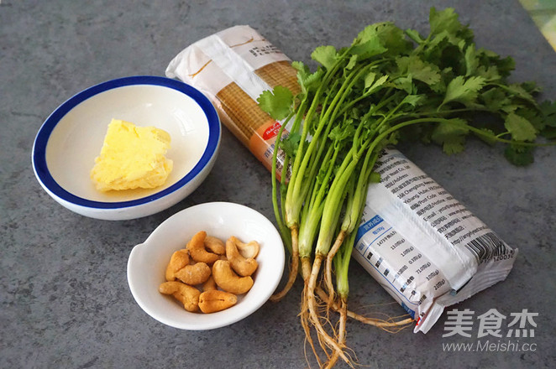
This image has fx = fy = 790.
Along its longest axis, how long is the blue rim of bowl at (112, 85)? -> 0.138 m
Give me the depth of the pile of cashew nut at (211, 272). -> 0.507 m
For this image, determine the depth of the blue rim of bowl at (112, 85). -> 0.608 m
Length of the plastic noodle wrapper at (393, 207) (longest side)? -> 0.252 m
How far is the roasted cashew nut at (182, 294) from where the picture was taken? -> 0.495 m
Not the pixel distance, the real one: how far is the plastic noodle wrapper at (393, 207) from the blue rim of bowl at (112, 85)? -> 0.239 m
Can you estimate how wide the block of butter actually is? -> 0.052 m
